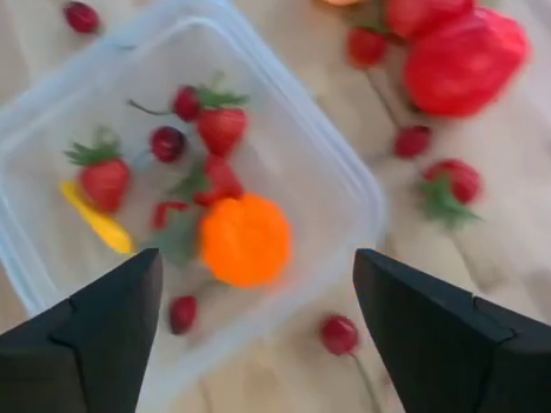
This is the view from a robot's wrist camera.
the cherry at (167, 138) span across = 2.2 cm
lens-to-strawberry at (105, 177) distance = 23.2 cm
